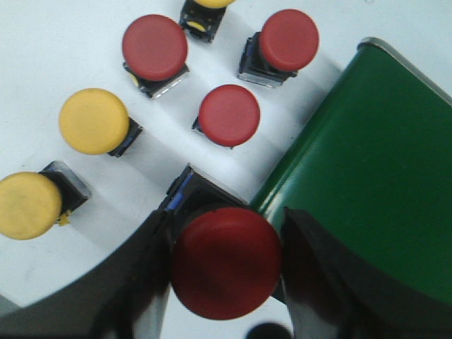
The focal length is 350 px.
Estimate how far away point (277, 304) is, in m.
0.296
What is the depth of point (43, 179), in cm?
19.9
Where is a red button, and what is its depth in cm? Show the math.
Position in the image: (154, 40)
Opposite edges: (122, 48), (187, 48)
Size in pixels = 187 - 122 = 65 px
Real size ~ 3.8 cm
Distance = focal length * real size / size in pixels = 350 * 3.8 / 65 = 20.5 cm
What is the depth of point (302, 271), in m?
0.099
